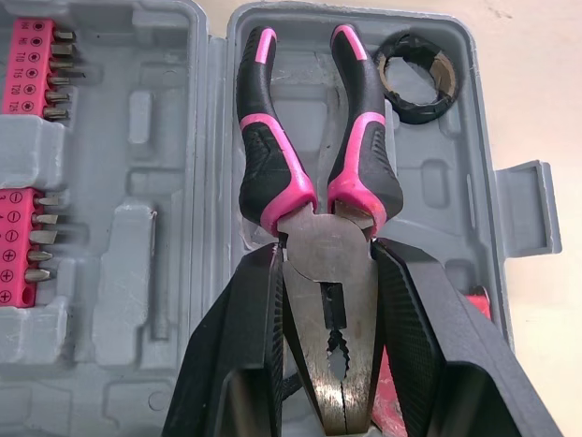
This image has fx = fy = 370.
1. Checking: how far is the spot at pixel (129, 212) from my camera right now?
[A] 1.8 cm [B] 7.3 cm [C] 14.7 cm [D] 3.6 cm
C
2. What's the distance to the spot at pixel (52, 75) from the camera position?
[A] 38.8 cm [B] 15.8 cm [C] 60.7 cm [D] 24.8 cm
B
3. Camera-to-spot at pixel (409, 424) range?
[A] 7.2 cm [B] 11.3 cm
A
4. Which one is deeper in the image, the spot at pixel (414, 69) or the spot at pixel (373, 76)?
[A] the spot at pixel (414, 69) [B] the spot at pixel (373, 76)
A
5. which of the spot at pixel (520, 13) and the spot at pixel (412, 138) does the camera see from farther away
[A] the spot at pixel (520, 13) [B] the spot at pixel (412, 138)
A
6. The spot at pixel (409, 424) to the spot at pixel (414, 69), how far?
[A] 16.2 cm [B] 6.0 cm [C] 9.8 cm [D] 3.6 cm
A
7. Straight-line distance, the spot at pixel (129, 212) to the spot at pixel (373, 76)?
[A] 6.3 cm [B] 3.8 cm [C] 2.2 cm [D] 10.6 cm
D
